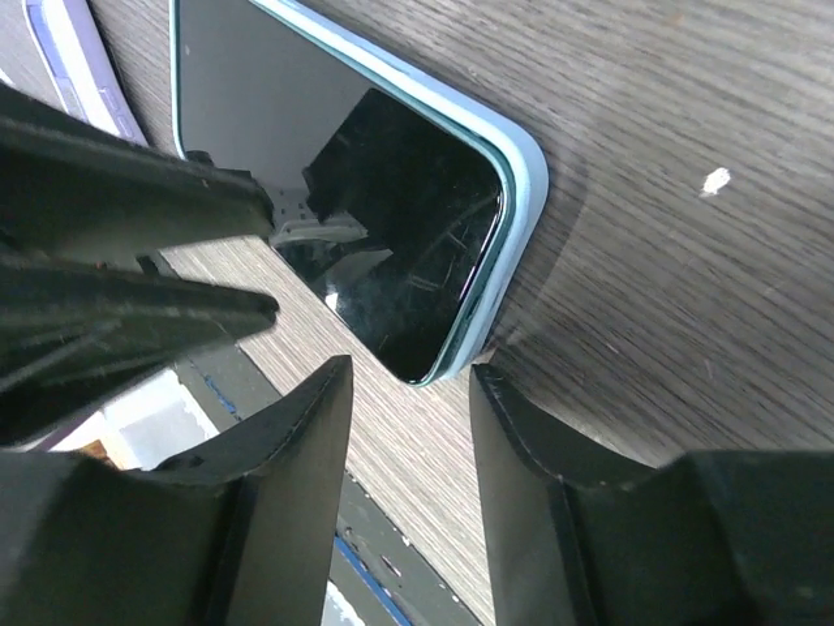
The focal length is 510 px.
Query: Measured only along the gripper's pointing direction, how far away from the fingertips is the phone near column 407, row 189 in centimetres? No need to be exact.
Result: 2
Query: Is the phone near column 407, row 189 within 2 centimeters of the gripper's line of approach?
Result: no
